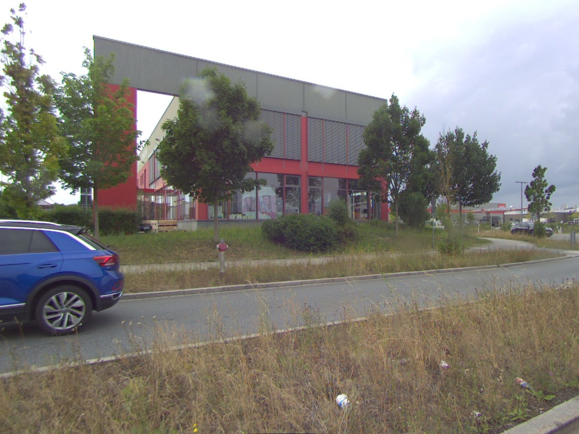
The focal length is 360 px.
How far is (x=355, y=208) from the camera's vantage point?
116 ft

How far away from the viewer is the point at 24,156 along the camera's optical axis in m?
7.90

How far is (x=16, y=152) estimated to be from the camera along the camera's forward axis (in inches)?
312

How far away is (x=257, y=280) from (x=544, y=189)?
2961 cm

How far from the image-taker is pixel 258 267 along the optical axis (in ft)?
34.7

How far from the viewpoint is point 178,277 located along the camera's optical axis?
1009 cm

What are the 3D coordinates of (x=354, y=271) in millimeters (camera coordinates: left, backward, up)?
(-2066, -11381, -1677)

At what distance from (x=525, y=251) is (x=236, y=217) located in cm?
1726

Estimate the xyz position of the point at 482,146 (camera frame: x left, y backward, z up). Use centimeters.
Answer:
(-1452, -2693, 511)

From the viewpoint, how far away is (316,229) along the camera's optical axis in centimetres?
1832

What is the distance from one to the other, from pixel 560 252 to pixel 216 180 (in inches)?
685

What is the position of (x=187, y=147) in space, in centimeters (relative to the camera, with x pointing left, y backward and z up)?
(429, -1497, 280)

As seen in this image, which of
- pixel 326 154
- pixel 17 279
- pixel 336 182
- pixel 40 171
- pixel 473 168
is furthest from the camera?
pixel 336 182

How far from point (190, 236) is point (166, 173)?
145 inches

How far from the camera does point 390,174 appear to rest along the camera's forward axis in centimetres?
2327

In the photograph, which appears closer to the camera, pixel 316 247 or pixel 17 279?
pixel 17 279

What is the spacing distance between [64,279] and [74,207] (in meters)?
16.3

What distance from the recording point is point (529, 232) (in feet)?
108

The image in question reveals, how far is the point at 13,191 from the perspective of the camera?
776 centimetres

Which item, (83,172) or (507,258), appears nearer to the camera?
(83,172)

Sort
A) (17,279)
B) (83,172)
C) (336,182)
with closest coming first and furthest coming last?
(17,279) < (83,172) < (336,182)

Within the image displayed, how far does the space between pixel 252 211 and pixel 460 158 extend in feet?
51.8
